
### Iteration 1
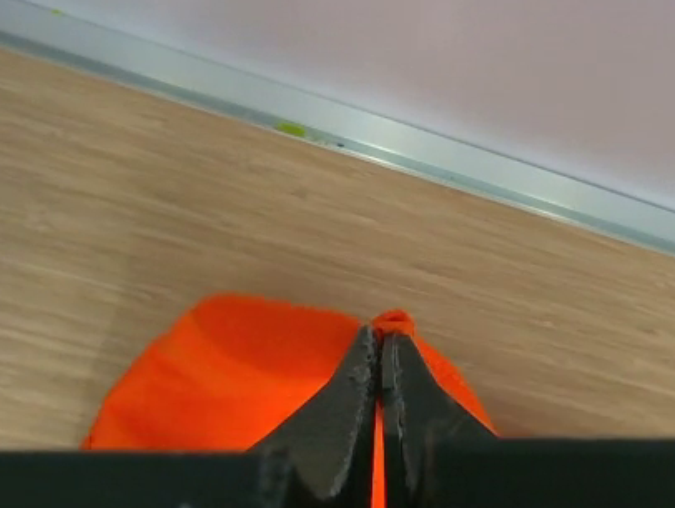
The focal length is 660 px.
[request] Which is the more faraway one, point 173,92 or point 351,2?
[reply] point 173,92
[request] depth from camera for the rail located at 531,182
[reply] roughly 412mm

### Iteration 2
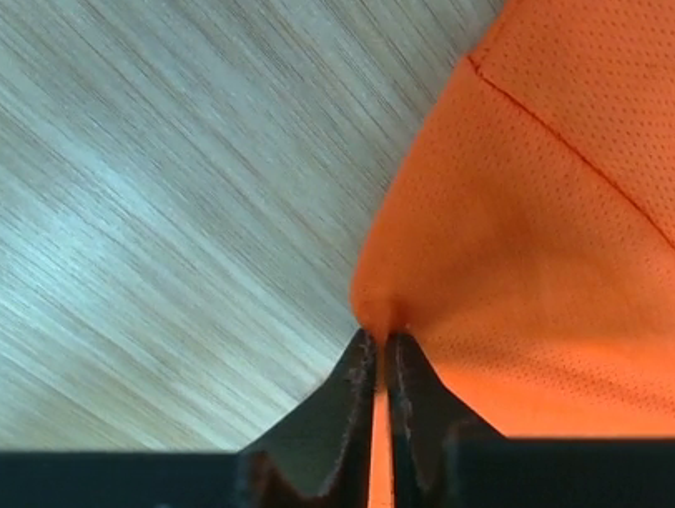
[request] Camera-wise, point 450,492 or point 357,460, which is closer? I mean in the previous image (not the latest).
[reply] point 450,492
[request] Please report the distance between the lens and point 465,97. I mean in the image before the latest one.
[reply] roughly 376mm

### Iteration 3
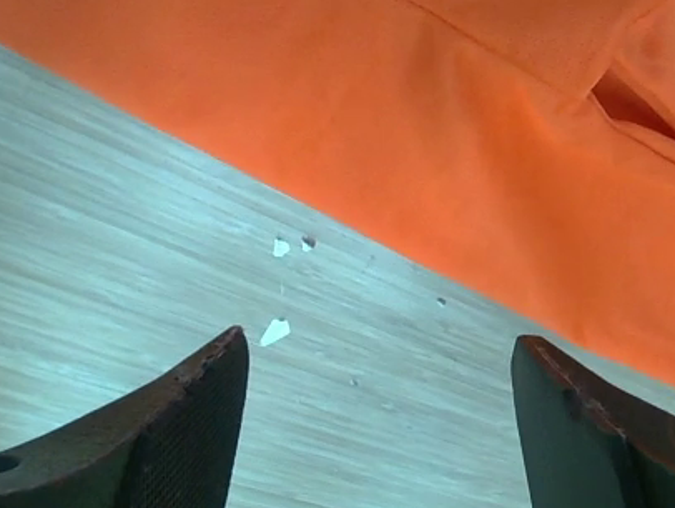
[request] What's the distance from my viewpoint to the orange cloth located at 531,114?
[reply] roughly 220mm
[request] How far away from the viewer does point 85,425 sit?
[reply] roughly 95mm

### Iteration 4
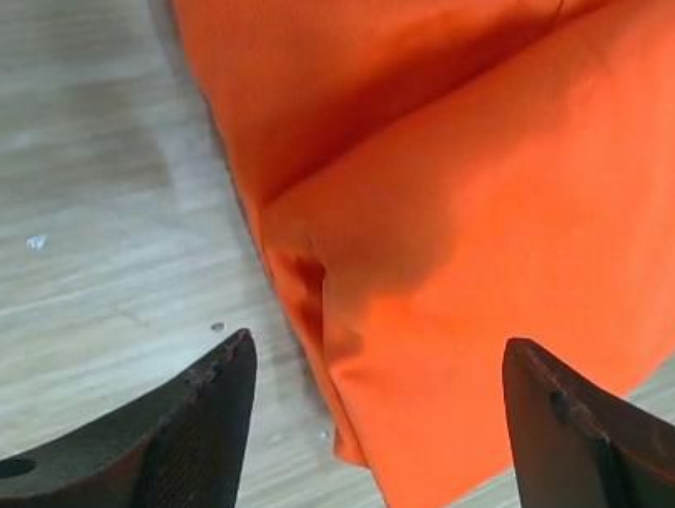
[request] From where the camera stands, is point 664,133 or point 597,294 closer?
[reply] point 664,133
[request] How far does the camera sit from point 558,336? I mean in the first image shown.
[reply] roughly 386mm
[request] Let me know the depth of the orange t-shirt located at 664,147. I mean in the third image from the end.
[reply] roughly 112mm
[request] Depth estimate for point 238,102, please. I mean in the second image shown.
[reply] roughly 117mm
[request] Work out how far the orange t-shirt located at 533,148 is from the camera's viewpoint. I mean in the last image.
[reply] roughly 153mm
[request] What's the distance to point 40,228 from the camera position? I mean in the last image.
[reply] roughly 166mm
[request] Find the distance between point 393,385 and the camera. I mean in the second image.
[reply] roughly 115mm
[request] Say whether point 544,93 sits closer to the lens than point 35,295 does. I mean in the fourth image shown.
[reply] yep
